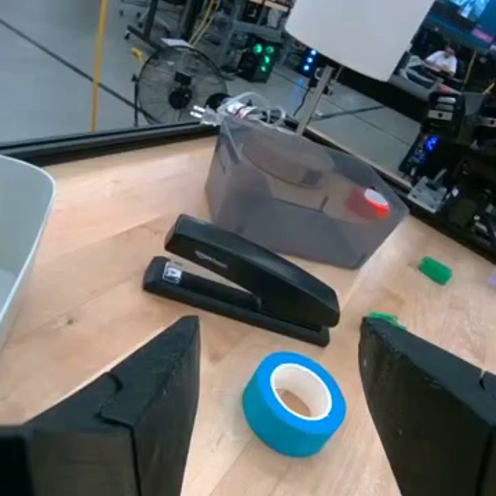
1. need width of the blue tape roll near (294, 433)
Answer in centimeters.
About 6 centimeters.
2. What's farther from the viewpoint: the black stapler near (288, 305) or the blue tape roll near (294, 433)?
The black stapler is the more distant one.
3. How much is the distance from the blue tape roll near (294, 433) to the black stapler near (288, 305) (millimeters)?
About 109 millimeters, straight-line.
